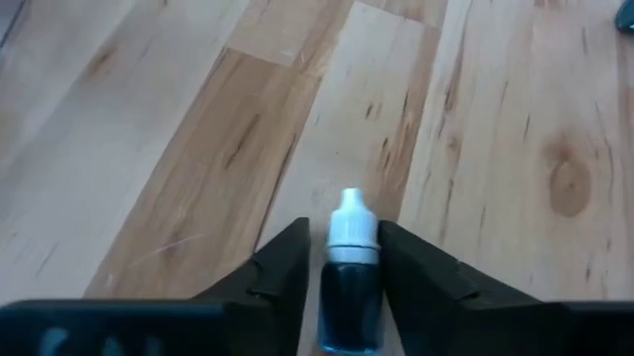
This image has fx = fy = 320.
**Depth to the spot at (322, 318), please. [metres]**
0.086

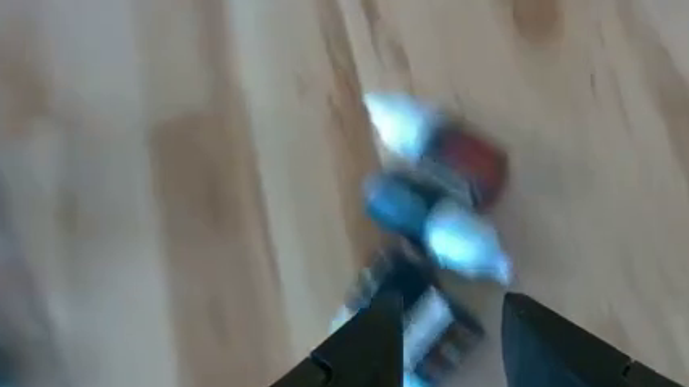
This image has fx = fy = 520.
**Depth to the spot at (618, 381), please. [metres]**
0.063

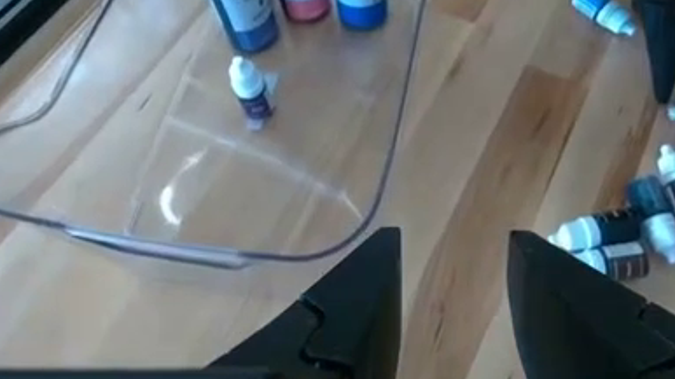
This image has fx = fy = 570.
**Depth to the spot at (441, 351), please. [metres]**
0.292

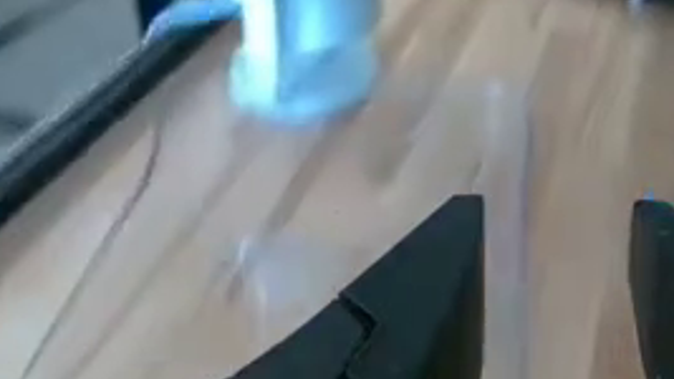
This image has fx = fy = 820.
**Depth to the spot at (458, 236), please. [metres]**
0.092

